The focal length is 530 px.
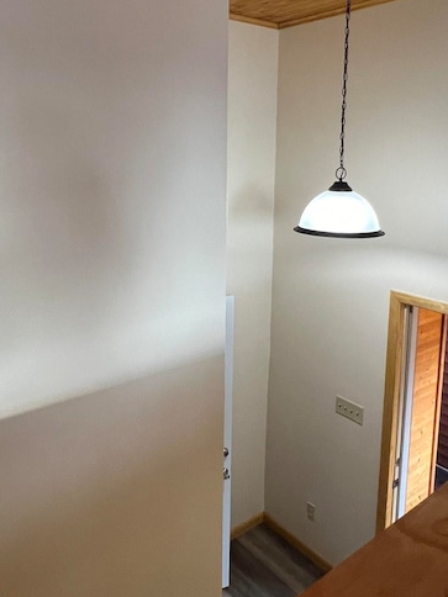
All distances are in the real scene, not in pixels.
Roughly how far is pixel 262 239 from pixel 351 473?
5.14 ft

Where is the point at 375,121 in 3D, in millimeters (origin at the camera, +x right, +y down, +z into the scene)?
(844, -989, 2849)

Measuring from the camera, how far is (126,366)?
1.52 m

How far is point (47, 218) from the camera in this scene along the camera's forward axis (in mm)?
1286

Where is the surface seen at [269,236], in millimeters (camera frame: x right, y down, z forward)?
(315, -443, 3642)

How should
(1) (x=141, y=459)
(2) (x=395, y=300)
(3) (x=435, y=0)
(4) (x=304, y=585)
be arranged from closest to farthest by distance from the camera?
(1) (x=141, y=459), (3) (x=435, y=0), (2) (x=395, y=300), (4) (x=304, y=585)

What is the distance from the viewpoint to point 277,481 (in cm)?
400

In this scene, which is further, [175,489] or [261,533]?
[261,533]

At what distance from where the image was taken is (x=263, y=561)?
12.7 ft

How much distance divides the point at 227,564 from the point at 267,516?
0.64 meters

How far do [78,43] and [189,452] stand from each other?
4.06 ft

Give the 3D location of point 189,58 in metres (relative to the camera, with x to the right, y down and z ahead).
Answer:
(-0.10, -0.70, 1.46)

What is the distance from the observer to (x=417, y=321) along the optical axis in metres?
3.08

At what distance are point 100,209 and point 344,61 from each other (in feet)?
7.16

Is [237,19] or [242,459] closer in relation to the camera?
[237,19]

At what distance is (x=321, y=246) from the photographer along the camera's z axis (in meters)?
3.30

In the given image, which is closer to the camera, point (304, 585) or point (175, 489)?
point (175, 489)

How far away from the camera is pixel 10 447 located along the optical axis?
1.34 meters

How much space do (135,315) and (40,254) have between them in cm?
33

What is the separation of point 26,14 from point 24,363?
84cm

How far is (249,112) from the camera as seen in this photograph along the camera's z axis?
3306mm

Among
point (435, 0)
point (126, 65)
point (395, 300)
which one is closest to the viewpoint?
point (126, 65)

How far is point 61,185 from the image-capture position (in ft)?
4.23
